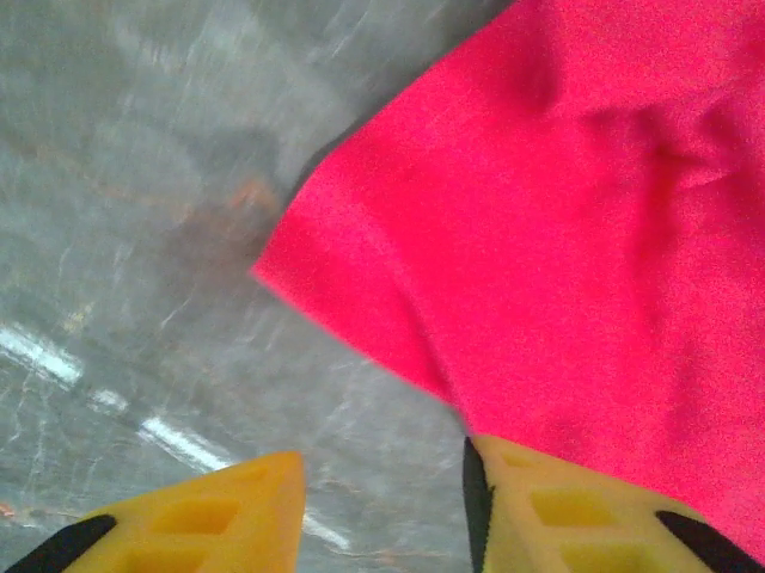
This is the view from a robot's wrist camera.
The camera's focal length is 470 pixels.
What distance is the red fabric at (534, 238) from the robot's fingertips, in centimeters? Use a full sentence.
The distance separating the red fabric at (534, 238) from the fingertips is 13.3 cm.
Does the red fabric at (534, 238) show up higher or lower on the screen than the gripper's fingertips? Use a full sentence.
In the 2D image, the red fabric at (534, 238) appears higher than the gripper's fingertips.
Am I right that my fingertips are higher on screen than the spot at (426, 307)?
No.
